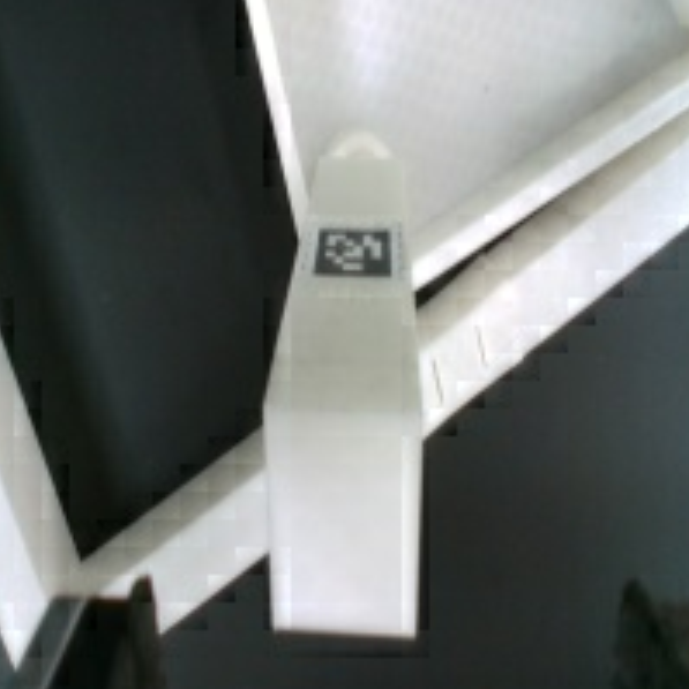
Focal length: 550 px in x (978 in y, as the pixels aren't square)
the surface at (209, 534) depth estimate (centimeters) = 22.8
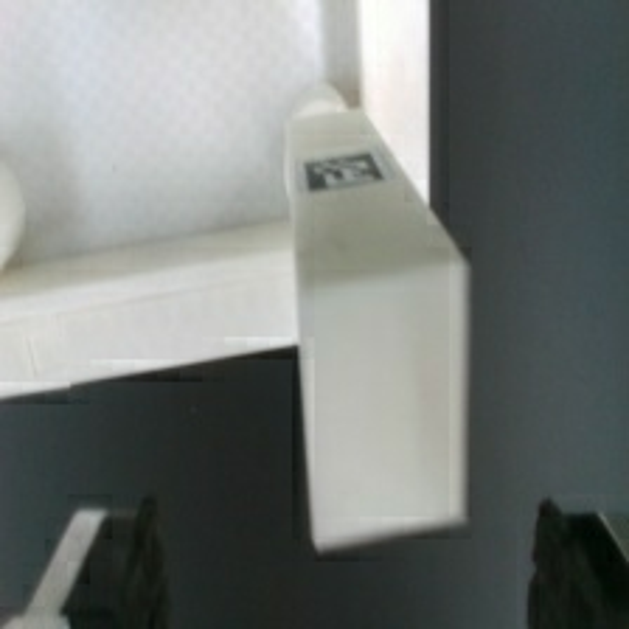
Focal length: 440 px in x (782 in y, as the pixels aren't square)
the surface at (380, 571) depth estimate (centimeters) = 27.9
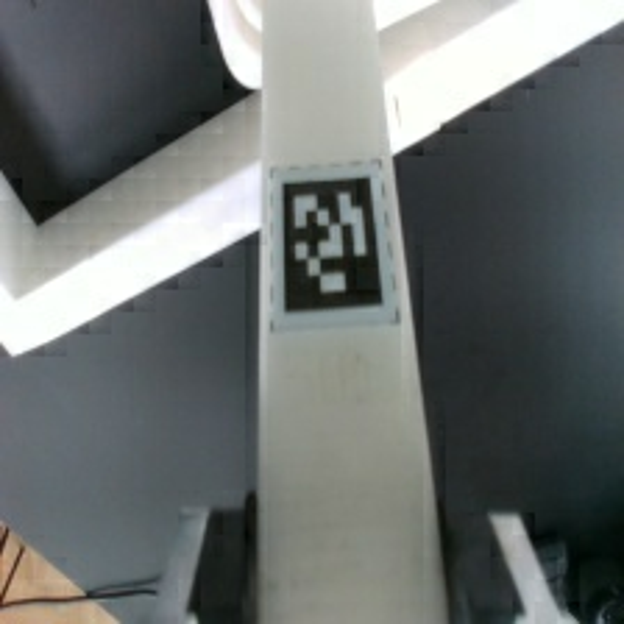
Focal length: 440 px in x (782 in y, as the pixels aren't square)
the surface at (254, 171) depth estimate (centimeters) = 19.0
